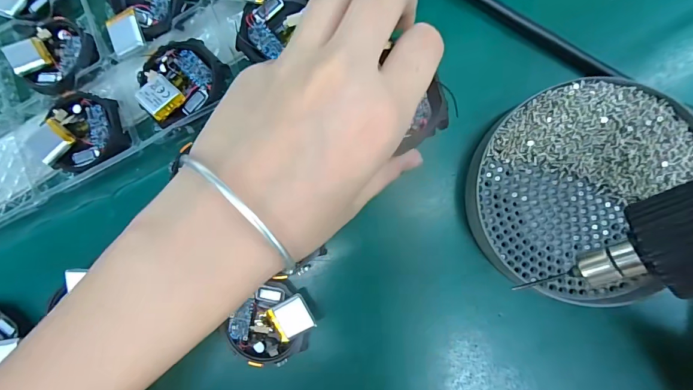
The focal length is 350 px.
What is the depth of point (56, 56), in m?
0.214
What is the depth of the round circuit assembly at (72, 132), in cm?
21.5
